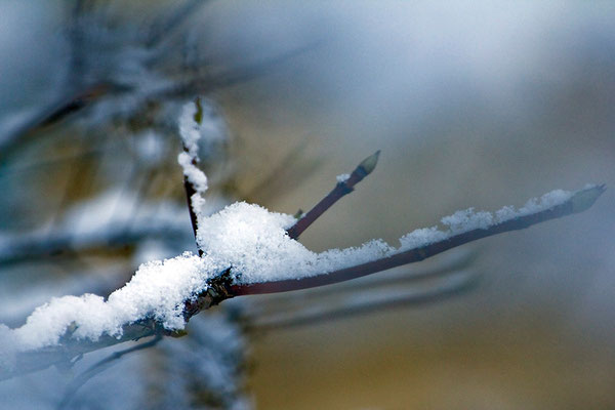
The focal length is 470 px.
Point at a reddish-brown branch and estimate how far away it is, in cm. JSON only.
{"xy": [423, 250], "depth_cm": 10.8}
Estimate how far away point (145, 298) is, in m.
0.121
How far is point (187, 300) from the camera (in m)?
0.123
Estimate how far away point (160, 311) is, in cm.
11.8
